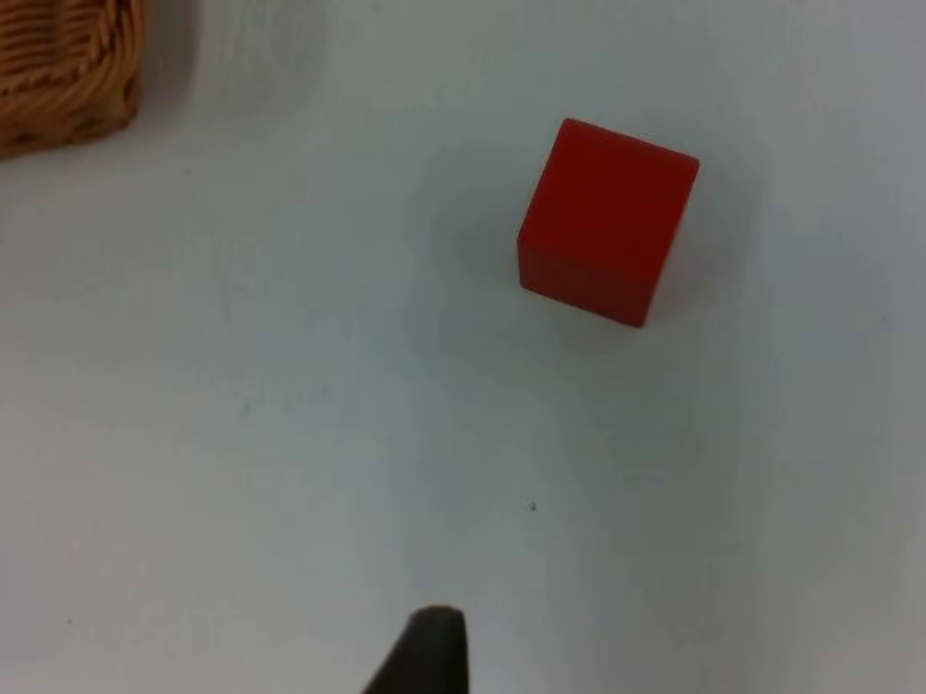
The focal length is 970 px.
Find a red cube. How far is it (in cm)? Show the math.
Location: (608, 221)
Opposite edges: (572, 304), (631, 139)
Size in pixels = √((631 − 572)² + (304 − 139)²) = 175 px
Real size ≈ 6.3 cm
Depth = focal length × real size / size in pixels = 970 × 6.3 / 175 = 34.9 cm
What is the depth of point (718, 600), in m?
0.344
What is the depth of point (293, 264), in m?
0.380
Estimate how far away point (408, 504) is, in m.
0.355
